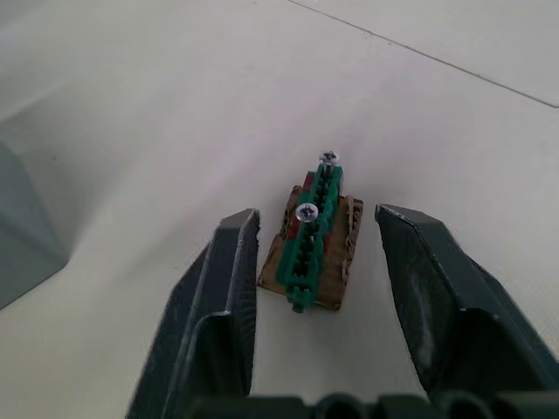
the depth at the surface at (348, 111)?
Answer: 14.9 cm.
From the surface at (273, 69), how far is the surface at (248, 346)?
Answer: Estimated: 13.9 cm.
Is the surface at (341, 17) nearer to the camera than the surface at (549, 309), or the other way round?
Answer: The surface at (549, 309) is closest.
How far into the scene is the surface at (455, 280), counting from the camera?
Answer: The depth is 6.2 cm.
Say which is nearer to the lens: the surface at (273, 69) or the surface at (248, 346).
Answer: The surface at (248, 346) is closer.
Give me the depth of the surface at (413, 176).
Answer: Depth: 12.6 cm.
